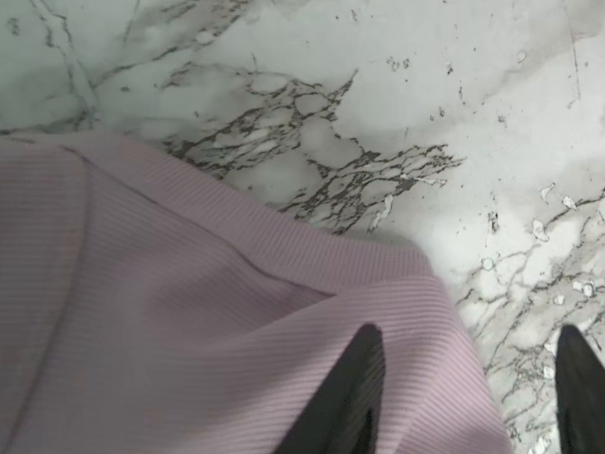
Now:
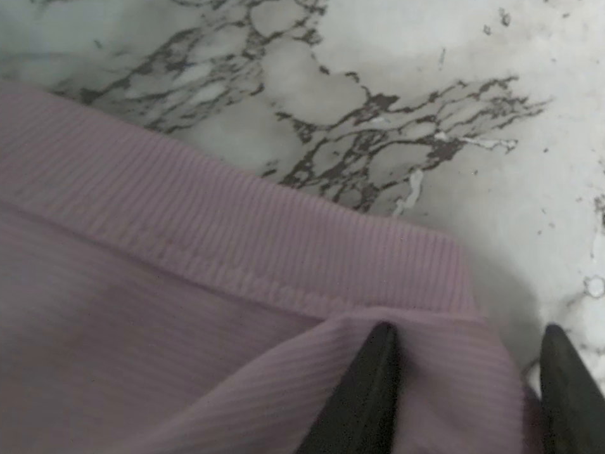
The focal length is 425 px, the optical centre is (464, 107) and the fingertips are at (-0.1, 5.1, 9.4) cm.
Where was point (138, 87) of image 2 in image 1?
[221, 141]
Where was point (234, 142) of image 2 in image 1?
[280, 176]
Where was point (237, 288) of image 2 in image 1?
[292, 276]
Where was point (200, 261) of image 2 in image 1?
[271, 259]
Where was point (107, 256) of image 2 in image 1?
[225, 248]
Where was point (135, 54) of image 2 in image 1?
[221, 121]
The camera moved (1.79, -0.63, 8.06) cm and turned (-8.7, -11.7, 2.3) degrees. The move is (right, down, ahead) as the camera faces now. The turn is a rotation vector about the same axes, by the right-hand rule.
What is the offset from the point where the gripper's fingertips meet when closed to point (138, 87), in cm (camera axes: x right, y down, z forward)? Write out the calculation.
Match in image 1: (221, 141)
Lens distortion: small
Corrected for the turn = (221, 141) rotated by (8.7, 11.7, -2.3) degrees = (326, 83)
Shift in x = 326 − 138 = 188 px
Pixels from centre = 326 − 464 = -138 px
Depth = (focal length × move right − pixels from centre × move ahead) ÷ shift = (425 × 1.79 − (-138) × 8.06) ÷ 188 = (760.75 − (-1112.28)) ÷ 188 = 1873.03 ÷ 188 = 10.0 cm
Right of the camera = (x − centre x) × depth ÷ focal length = (138 − 464) × 10.0 ÷ 425 = -7.7 cm
Down from the camera = (y − centre y) × depth ÷ focal length = (87 − 107) × 10.0 ÷ 425 = -0.5 cm
Offset = (right, down, depth) − fingertips = (-7.7, -0.5, 10.0) − (-0.1, 5.1, 9.4) = (-7.6, -5.6, 0.6) cm
Between the fingers? no
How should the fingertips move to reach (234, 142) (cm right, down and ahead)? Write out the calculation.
Match in image 1: (280, 176)
Lens distortion: small
Corrected for the turn = (280, 176) rotated by (8.7, 11.7, -2.3) degrees = (379, 114)
Shift in x = 379 − 234 = 145 px
Pixels from centre = 379 − 464 = -85 px
Depth = (focal length × move right − pixels from centre × move ahead) ÷ shift = (425 × 1.79 − (-85) × 8.06) ÷ 145 = (760.75 − (-685.1)) ÷ 145 = 1445.85 ÷ 145 = 10.0 cm
Right of the camera = (x − centre x) × depth ÷ focal length = (234 − 464) × 10.0 ÷ 425 = -5.4 cm
Down from the camera = (y − centre y) × depth ÷ focal length = (142 − 107) × 10.0 ÷ 425 = 0.8 cm
Offset = (right, down, depth) − fingertips = (-5.4, 0.8, 10.0) − (-0.1, 5.1, 9.4) = (-5.3, -4.3, 0.6) cm
Between the fingers? no
